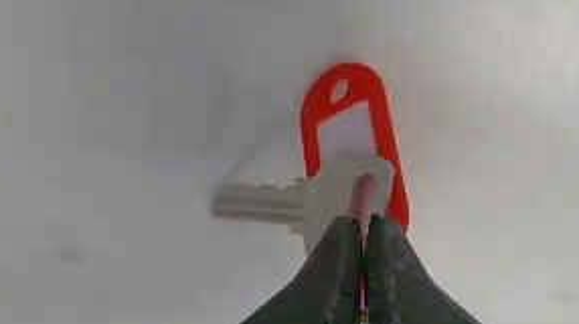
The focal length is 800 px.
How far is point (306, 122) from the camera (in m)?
0.184
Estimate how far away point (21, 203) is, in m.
0.188
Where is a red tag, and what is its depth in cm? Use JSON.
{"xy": [343, 108], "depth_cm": 18.3}
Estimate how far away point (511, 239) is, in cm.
19.5
